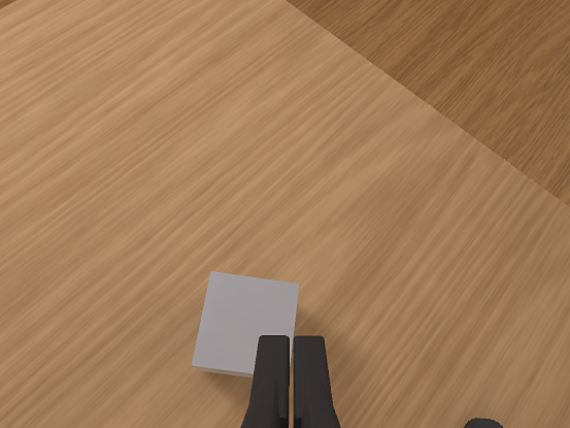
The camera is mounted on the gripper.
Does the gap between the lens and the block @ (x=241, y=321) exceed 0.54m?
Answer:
nope
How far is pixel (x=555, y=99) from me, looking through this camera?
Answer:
1.344m
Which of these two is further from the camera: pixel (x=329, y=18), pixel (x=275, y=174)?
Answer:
pixel (x=329, y=18)
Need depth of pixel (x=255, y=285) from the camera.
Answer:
0.262m
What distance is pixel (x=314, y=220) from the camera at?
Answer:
0.344m
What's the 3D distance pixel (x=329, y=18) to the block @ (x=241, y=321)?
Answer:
1.367m
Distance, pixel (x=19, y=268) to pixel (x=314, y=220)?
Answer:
0.222m
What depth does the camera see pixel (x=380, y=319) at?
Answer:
0.316m
